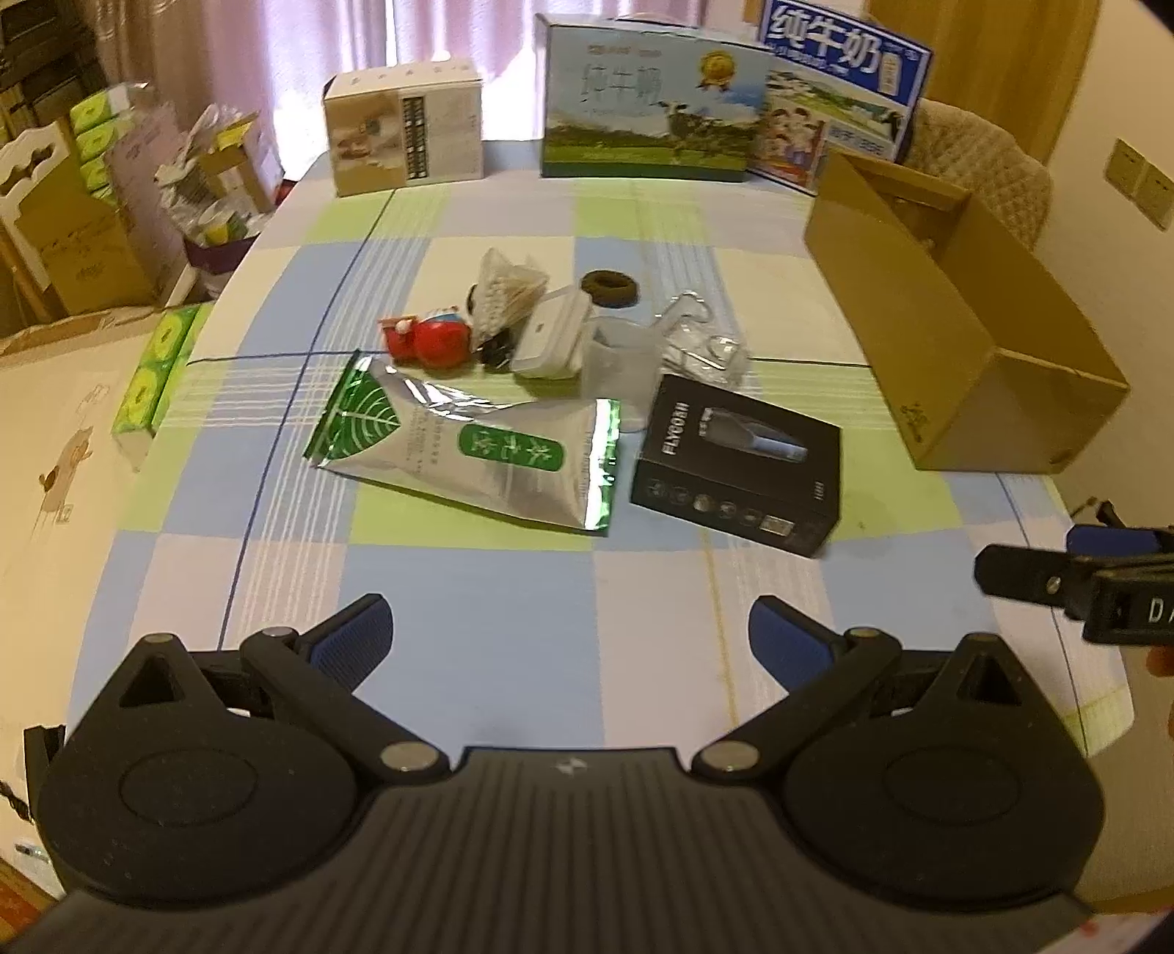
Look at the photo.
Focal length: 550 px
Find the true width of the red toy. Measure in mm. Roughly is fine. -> roughly 38 mm
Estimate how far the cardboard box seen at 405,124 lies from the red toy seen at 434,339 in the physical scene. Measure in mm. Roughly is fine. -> Looks like 335 mm.
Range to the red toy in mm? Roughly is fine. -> Depth: 376 mm.
